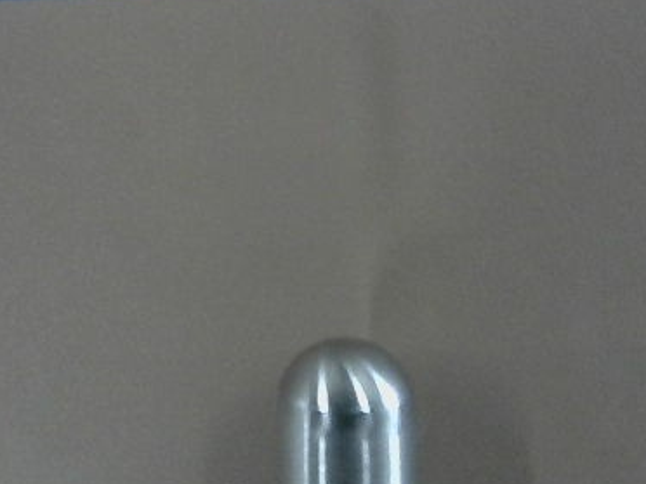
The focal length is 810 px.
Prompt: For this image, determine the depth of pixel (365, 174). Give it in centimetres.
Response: About 16 cm.

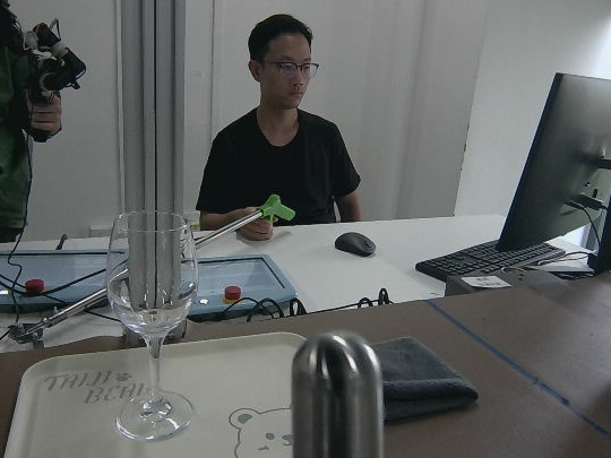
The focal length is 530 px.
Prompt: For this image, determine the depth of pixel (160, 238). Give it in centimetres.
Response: About 42 cm.

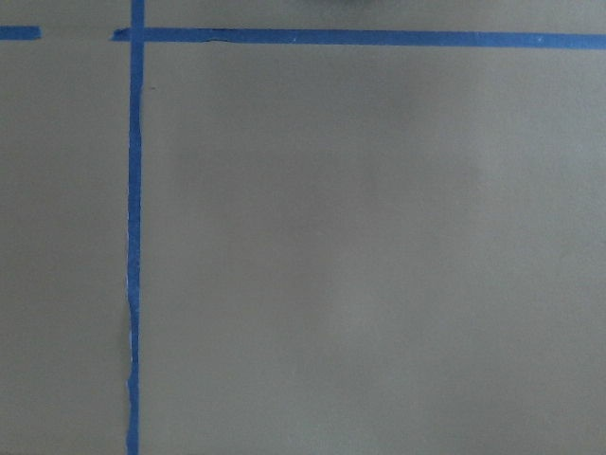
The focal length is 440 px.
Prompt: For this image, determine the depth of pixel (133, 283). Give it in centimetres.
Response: About 33 cm.

